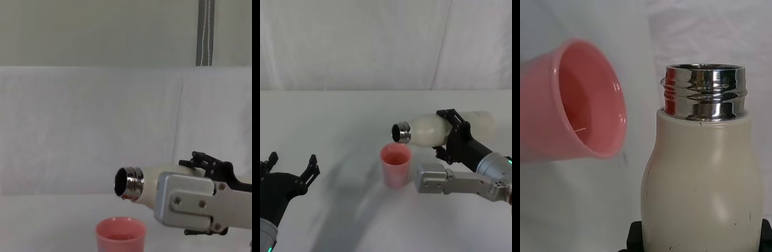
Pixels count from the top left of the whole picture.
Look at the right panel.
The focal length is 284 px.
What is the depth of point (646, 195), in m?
0.144
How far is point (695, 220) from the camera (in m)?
0.133
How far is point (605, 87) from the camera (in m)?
0.184
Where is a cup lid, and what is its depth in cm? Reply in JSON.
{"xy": [564, 115], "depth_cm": 13.0}
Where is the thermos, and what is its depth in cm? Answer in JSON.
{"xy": [702, 199], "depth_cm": 13.1}
